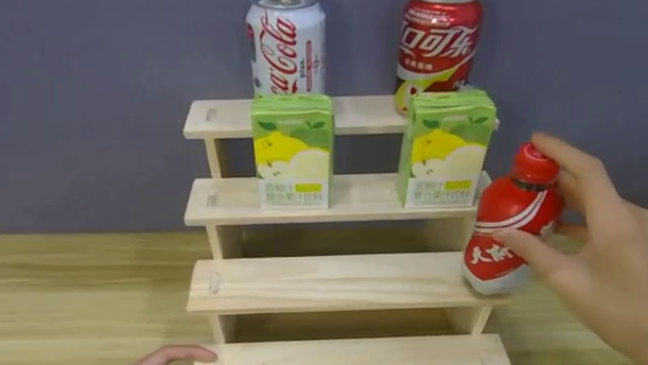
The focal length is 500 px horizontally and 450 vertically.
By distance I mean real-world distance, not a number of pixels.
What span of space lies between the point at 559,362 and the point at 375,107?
1.137 ft

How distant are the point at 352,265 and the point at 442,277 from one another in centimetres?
8.5

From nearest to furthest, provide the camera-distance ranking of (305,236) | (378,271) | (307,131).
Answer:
1. (307,131)
2. (378,271)
3. (305,236)

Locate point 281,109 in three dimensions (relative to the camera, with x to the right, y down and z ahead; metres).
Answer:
(-0.033, -0.063, 0.395)

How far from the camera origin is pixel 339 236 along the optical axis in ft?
2.119

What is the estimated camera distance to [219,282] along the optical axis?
0.449m

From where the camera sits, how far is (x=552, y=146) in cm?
32.9

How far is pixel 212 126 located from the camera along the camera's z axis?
1.538 feet

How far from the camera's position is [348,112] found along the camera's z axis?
1.624ft

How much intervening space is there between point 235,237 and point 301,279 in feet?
0.685

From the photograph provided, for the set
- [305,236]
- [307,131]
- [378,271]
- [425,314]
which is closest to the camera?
[307,131]

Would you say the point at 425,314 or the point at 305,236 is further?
the point at 305,236

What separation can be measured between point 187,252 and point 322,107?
34.0 cm

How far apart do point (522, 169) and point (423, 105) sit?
0.103 m

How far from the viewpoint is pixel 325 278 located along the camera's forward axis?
45.5 cm

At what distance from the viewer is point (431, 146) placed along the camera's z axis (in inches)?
16.52

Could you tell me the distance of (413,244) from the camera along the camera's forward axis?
63.3 cm

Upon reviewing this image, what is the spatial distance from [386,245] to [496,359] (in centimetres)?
22.2

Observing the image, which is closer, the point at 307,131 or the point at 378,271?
the point at 307,131

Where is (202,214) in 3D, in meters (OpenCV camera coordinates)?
(-0.110, 0.033, 0.446)

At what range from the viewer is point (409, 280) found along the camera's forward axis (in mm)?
453

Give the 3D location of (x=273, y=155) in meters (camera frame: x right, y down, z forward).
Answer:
(-0.042, -0.024, 0.417)
